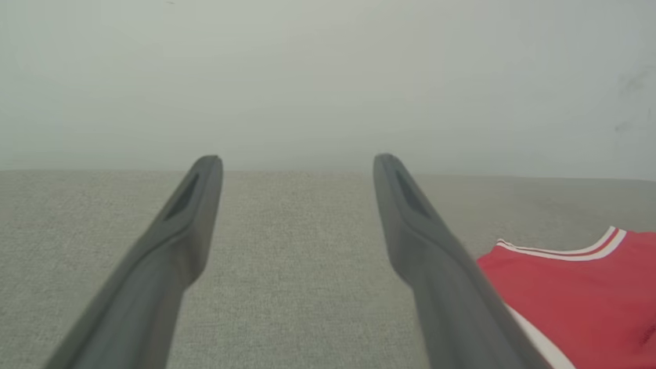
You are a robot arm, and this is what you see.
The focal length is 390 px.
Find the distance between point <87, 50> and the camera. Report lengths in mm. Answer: 503 mm
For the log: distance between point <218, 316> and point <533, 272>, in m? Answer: 0.254 m
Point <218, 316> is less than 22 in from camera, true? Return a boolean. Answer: true
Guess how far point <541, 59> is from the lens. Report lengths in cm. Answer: 65.3 cm
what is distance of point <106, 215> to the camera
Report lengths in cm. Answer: 33.9 cm
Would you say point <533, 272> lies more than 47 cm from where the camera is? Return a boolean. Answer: false
